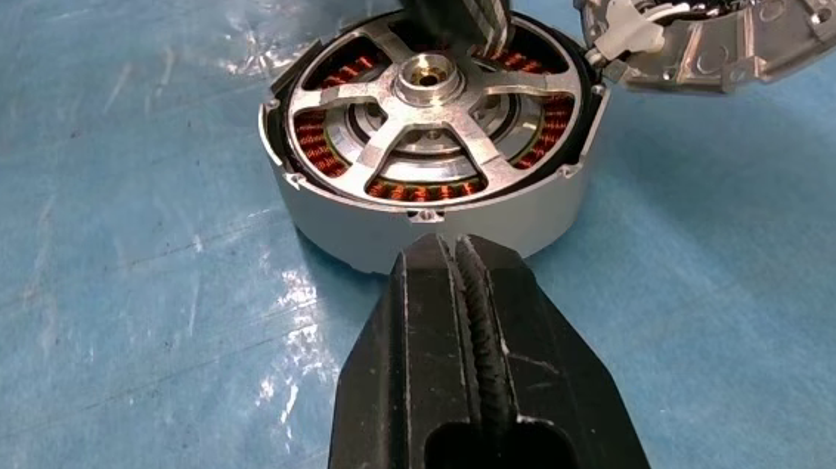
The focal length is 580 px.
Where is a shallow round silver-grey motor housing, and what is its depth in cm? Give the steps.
Pixel: (399, 139)
Opposite edges: (269, 156), (602, 117)
Size in pixels = √((602 − 269)² + (156 − 117)²) = 335 px
Actual size ≈ 8.4 cm
Distance = focal length × actual size / size in pixels = 580 × 8.4 / 335 = 14.5 cm
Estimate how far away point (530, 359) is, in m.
0.066
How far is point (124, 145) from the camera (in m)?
0.225
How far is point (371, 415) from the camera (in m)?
0.061
